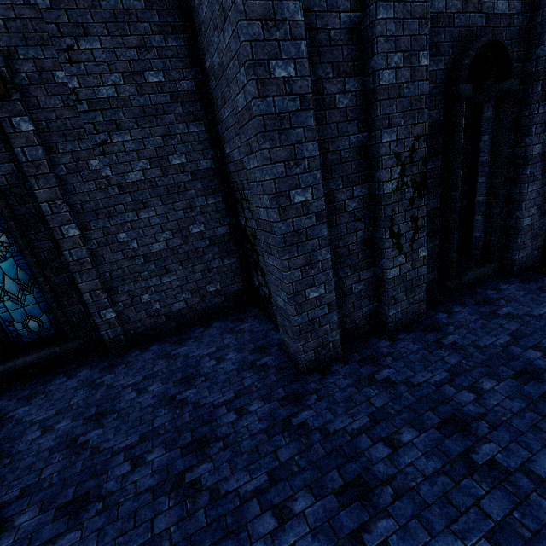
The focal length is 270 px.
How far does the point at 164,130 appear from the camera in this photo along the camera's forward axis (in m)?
5.77

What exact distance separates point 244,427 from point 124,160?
552 centimetres

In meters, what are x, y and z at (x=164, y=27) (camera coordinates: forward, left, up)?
(5.33, 2.12, 4.79)

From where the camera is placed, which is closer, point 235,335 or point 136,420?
point 136,420

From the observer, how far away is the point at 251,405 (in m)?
4.26

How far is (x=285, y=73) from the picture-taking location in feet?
10.8

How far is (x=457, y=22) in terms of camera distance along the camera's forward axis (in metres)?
4.38

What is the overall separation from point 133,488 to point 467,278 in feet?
22.1

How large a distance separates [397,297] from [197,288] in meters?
4.62

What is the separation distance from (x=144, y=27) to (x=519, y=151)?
7.89 m

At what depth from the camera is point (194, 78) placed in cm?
573

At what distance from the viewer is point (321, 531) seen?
265 cm

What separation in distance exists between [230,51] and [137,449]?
549cm

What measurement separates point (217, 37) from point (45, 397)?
24.0ft

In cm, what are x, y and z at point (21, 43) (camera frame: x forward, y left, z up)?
(464, 427, 390)

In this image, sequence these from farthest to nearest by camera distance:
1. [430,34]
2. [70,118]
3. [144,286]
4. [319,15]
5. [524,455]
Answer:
1. [144,286]
2. [70,118]
3. [430,34]
4. [319,15]
5. [524,455]

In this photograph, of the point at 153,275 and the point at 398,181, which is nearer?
the point at 398,181

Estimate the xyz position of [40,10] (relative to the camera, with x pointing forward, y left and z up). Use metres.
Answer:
(4.63, 3.94, 4.45)

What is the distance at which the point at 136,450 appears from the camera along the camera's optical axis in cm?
388

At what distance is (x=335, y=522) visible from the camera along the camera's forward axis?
8.86 ft

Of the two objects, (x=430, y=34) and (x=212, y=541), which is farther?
(x=430, y=34)

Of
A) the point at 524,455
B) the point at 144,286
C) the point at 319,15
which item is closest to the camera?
the point at 524,455

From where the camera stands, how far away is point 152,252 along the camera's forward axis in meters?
6.29
